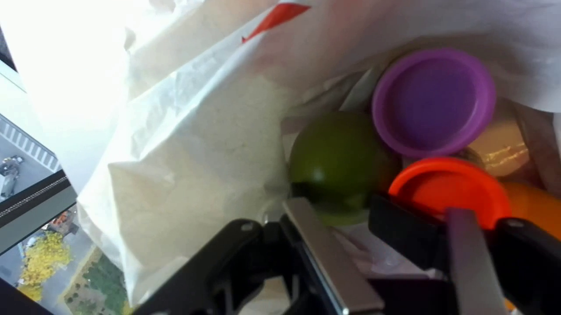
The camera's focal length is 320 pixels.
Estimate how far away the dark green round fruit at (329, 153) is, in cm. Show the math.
Actual span ≈ 4.7 cm
Edge pixels: (304, 129), (372, 194)
Span in the image = √((372 - 304)² + (194 - 129)²) = 94 px
Depth = focal length × actual span / span in the image = 320 × 4.7 / 94 = 16.0 cm
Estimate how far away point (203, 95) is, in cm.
11.6
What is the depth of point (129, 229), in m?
0.13
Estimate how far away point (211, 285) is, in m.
0.09
